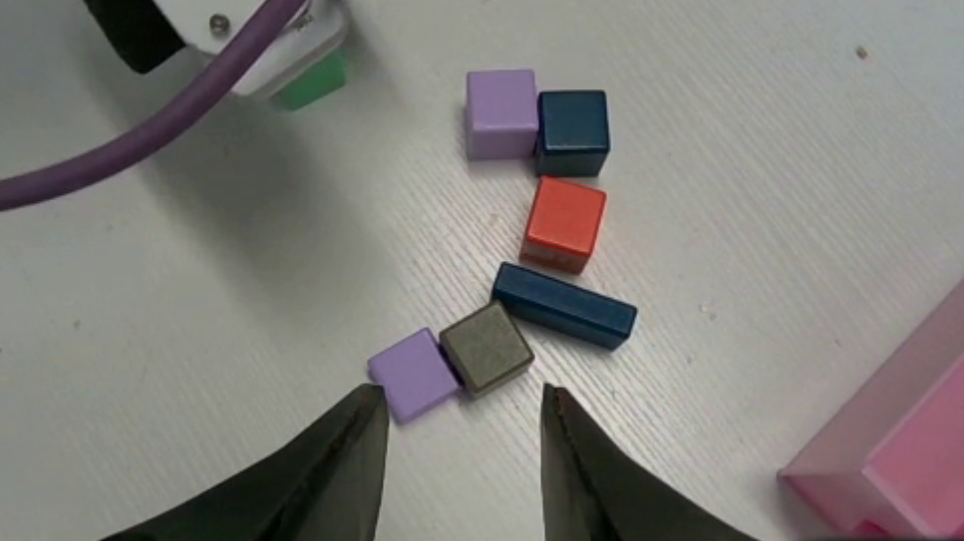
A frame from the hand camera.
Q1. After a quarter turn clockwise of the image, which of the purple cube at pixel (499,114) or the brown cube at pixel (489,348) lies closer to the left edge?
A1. the brown cube

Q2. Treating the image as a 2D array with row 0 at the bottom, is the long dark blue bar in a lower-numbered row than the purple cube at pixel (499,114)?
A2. yes

